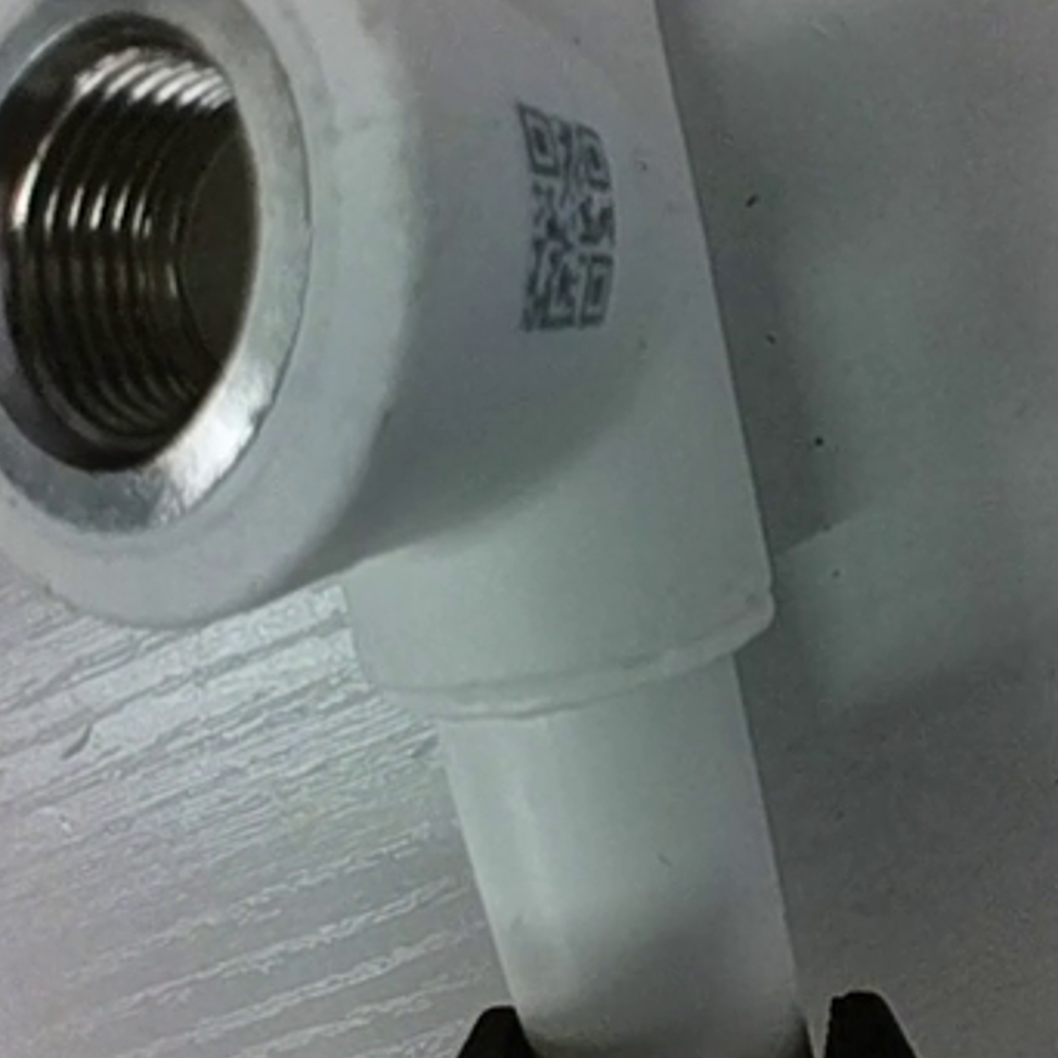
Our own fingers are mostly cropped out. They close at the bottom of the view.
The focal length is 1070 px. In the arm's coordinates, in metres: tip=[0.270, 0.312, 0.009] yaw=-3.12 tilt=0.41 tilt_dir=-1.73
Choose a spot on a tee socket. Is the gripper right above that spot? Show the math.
Tee socket: at (125, 273)
Spot straight below the gripper: (710, 1039)
Error right in the picture ≈ -0.038 m
Error up in the picture ≈ 0.067 m
Picture right, in the arm's axes = (cos(yaw), sin(yaw)) = (cos(-3.12), sin(-3.12)) = (-1.000, -0.022)
Picture up, in the arm's axes = (-sin(yaw), cos(yaw)) = (0.022, -1.000)
Move = error right × picture right + error up × picture up = -0.038 × (-1.000, -0.022) + 0.067 × (0.022, -1.000) = (0.039, -0.066) m
Goal = tip + move = (0.270, 0.312) + (0.039, -0.066) = (0.309, 0.246) m
Length of the move = √(0.039² + (-0.066)²) = 0.077 m
Lined up (within 0.02 m)? 0.077 ≥ 0.02, so no
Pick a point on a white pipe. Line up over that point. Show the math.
White pipe: at (632, 911)
Spot straight below the gripper: (710, 1039)
Error right in the picture ≈ -0.008 m
Error up in the picture ≈ 0.020 m
Picture right, in the arm's axes = (cos(yaw), sin(yaw)) = (cos(-3.12), sin(-3.12)) = (-1.000, -0.022)
Picture up, in the arm's axes = (-sin(yaw), cos(yaw)) = (0.022, -1.000)
Move = error right × picture right + error up × picture up = -0.008 × (-1.000, -0.022) + 0.020 × (0.022, -1.000) = (0.008, -0.020) m
Goal = tip + move = (0.270, 0.312) + (0.008, -0.020) = (0.278, 0.292) m
Length of the move = √(0.008² + (-0.020)²) = 0.022 m
Lined up before the move (within 0.02 m)? 0.022 ≥ 0.02, so no
